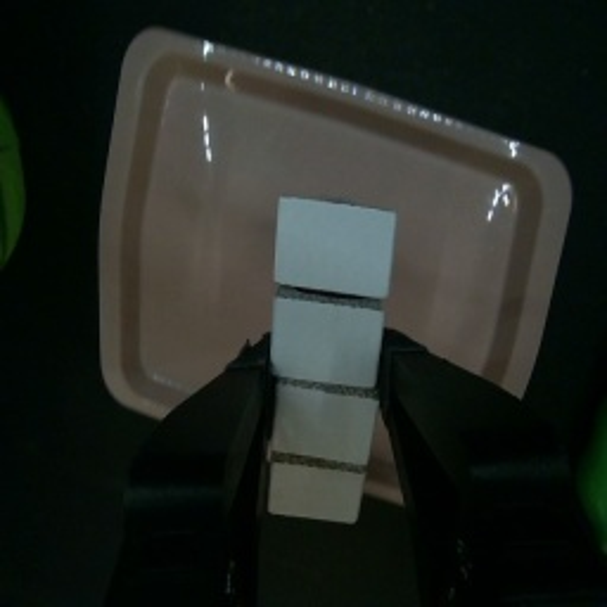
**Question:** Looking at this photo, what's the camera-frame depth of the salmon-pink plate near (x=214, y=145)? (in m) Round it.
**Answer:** Approximately 0.19 m.

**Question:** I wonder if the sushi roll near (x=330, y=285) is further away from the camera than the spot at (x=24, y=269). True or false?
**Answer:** False.

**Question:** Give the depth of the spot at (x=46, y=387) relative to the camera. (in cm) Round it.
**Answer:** Approximately 23 cm.

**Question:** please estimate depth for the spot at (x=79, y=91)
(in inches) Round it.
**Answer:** Approximately 8 in.

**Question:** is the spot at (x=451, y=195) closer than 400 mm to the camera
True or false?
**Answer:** True.

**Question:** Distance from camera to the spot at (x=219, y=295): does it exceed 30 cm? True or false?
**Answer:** False.

